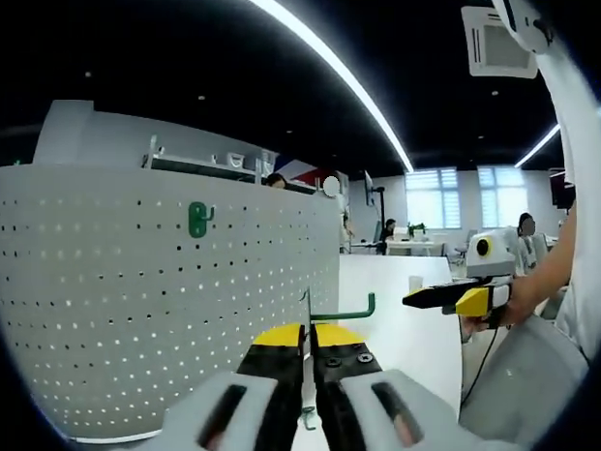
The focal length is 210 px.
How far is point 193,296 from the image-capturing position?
221 mm

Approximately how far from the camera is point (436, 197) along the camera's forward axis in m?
4.825

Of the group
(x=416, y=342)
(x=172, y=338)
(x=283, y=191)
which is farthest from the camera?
(x=416, y=342)

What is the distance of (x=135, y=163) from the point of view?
73.35 inches

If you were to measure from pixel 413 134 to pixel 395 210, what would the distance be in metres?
2.526

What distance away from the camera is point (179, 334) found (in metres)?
0.198

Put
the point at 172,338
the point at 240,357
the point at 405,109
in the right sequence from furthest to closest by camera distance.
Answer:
1. the point at 405,109
2. the point at 240,357
3. the point at 172,338

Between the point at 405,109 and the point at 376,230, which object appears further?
the point at 405,109

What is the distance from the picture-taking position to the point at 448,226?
461.6 cm

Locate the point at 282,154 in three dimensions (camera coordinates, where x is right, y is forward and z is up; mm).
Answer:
(-395, 4169, 1513)

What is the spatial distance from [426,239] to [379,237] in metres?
1.803

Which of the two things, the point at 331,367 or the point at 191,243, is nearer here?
the point at 331,367

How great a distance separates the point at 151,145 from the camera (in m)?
1.555

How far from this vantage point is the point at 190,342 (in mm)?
207

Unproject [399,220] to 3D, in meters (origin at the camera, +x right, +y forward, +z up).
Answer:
(2.787, 5.318, 0.155)

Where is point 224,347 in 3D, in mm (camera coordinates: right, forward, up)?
(-114, 248, -180)

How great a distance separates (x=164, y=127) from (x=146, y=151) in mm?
442

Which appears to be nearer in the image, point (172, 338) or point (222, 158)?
point (172, 338)

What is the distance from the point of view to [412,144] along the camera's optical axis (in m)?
3.809

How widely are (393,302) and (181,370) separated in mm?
745

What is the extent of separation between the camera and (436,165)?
15.508 ft

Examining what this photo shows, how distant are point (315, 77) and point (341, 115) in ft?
3.247

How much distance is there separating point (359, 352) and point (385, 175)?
6.170 meters
